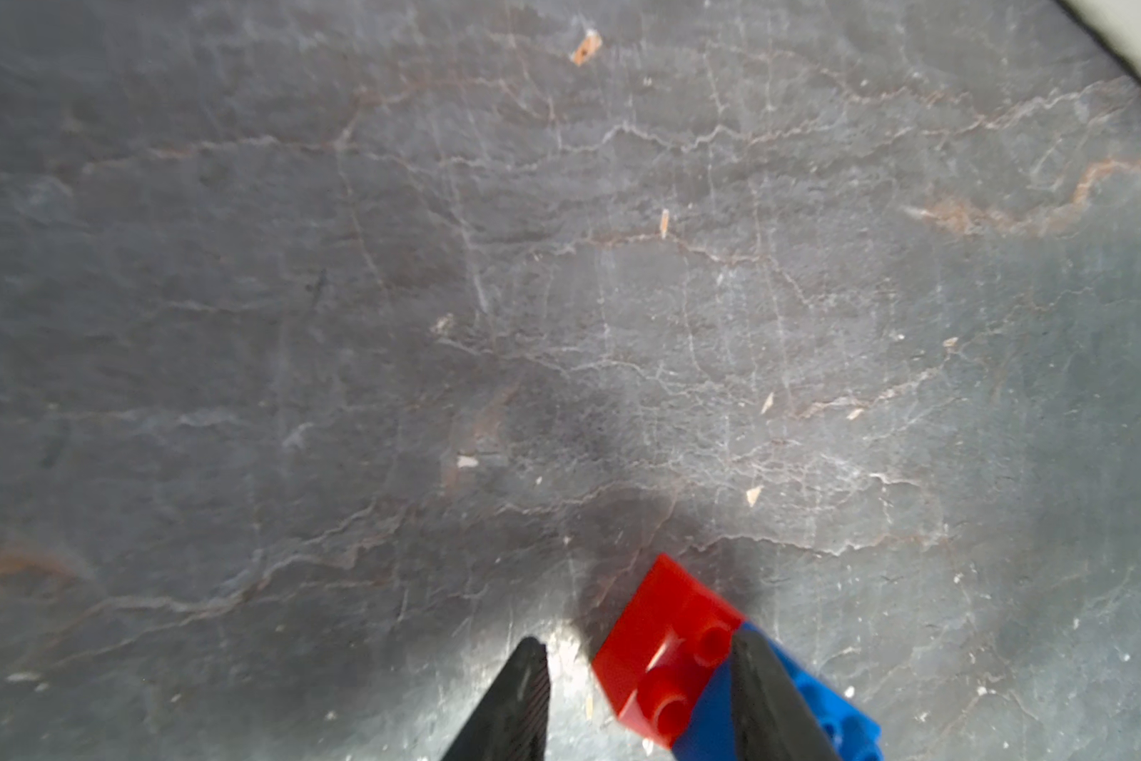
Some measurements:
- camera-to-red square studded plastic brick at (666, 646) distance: 10.6 cm
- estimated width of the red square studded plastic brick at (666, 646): 2.5 cm
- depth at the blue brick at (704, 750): 10.0 cm
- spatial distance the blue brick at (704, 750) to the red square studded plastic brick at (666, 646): 2.0 cm
